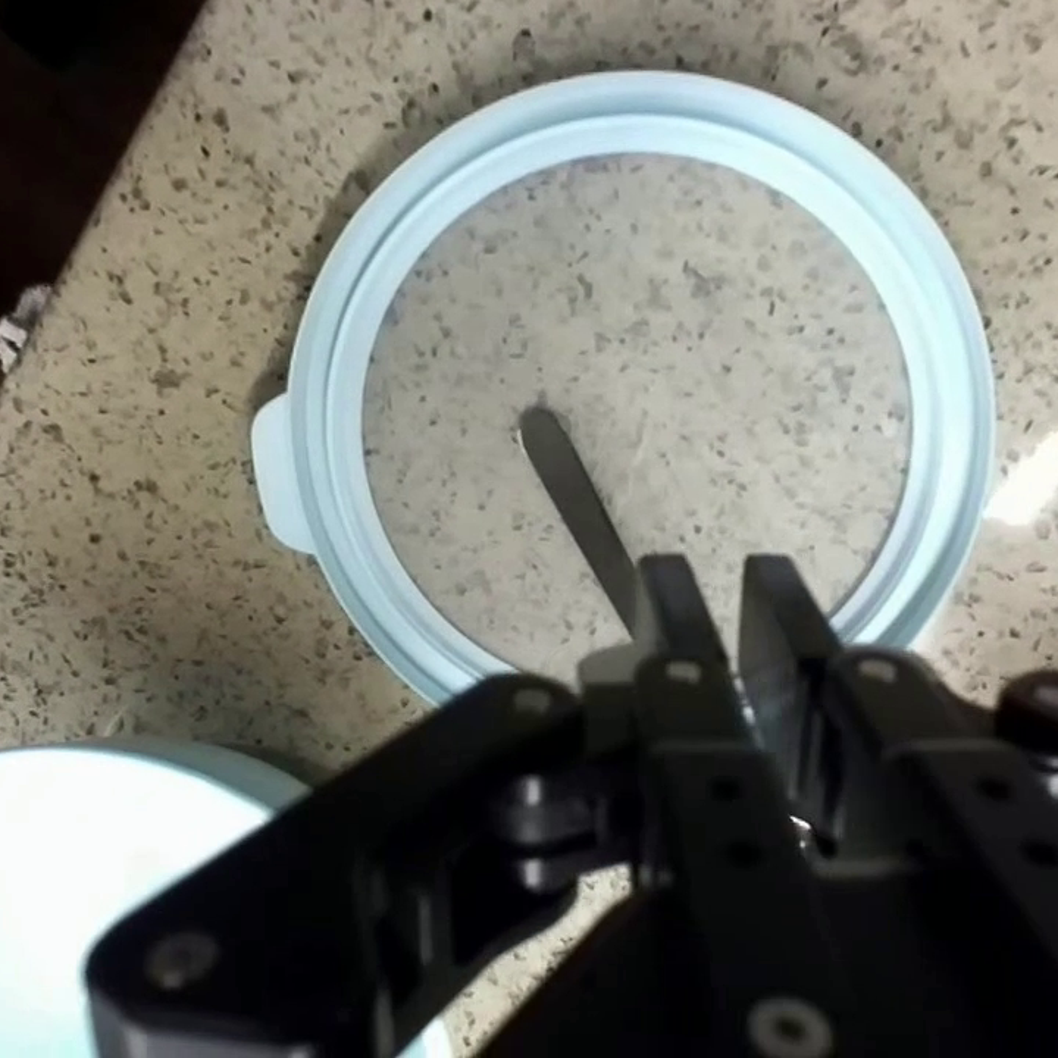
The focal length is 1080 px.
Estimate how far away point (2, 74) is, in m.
1.17
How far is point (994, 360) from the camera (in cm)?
28.5
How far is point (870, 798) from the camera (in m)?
0.12
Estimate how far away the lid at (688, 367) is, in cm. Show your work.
Physical size ≈ 19.4 cm
Endpoints: (258, 417), (982, 333)
Apparent size = √((982 - 258)² + (417 - 333)²) = 729 px
Depth = focal length · physical size / apparent size = 1080 · 19.4 / 729 = 28.7 cm
